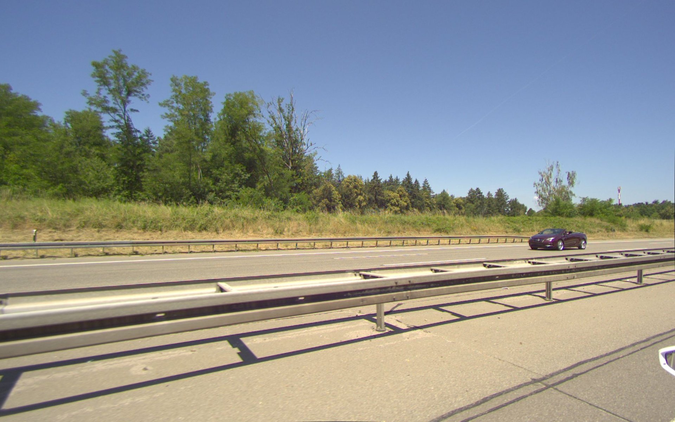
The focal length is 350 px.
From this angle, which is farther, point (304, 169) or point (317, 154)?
point (304, 169)

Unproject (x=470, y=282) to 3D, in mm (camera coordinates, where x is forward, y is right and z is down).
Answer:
(4993, 1883, 950)

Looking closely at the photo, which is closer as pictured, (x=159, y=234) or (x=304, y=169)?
(x=159, y=234)

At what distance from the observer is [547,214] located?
48.5m

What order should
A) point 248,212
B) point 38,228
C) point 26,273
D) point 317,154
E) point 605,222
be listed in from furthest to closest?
point 605,222
point 317,154
point 248,212
point 38,228
point 26,273

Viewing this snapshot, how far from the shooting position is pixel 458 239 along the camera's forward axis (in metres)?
31.6

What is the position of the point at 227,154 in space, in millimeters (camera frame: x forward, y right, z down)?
(39102, -12758, -6364)

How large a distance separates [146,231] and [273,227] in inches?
326

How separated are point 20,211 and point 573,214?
62406 mm

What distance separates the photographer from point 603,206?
58.6m

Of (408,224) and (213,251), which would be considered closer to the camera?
(213,251)

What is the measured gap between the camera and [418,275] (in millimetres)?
4455

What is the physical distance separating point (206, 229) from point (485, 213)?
34.3 m

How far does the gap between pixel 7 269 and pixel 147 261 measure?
408 centimetres

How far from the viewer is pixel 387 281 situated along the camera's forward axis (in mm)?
4185

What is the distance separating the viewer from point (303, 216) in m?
28.2

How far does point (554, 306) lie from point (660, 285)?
423 cm

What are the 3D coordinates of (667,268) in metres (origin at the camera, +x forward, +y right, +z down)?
(10.81, 10.21, 1.65)

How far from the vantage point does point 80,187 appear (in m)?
34.6

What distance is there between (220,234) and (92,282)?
1460 cm

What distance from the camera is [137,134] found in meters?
32.5

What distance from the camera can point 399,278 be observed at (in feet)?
14.0

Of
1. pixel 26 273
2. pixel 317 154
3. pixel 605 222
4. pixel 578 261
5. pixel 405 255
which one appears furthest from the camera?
pixel 605 222
